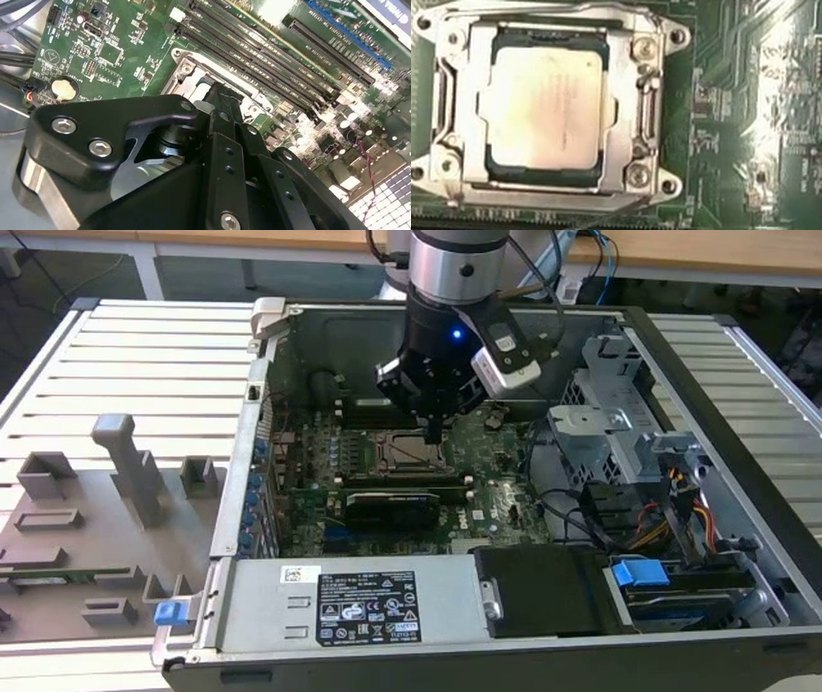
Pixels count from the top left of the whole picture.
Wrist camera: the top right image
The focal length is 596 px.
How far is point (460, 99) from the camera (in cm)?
21.5
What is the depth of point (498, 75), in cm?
21.3
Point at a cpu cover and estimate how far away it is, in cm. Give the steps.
Location: (651, 99)
Opposite edges: (532, 208), (543, 3)
Span in pixels = sqrt((543 - 532)^2 + (208 - 3)^2) = 205 px
True span: about 7.6 cm
Depth = focal length * true span / span in pixels = 596 * 7.6 / 205 = 22.1 cm
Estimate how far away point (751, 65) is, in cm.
22.1
